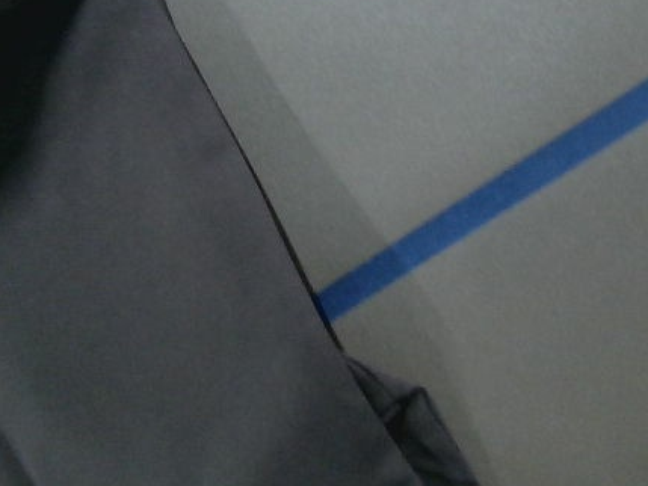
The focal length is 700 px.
Input: At what distance from the camera does the surface at (98,427) appear? No need to be exact.
Output: About 0.22 m.
Input: Would you say the surface at (200,39) is behind the surface at (514,242), depth-wise, from the camera's view?
Output: Yep.
Input: Is the surface at (423,192) in excess of 0.1 m from the lens?
Output: Yep.
Input: At what distance from the camera does the surface at (408,85) appear? No need to be exact.
Output: About 0.20 m.
Input: Could you estimate how far the surface at (626,346) is from the camera? No need to be exact.
Output: About 0.18 m.
Input: Distance between the surface at (200,39) and the surface at (514,242) please
No need to be exact.
Output: About 0.12 m.
Input: How far does the camera sit from the surface at (546,477)? No need to be exact.
Output: About 0.19 m.
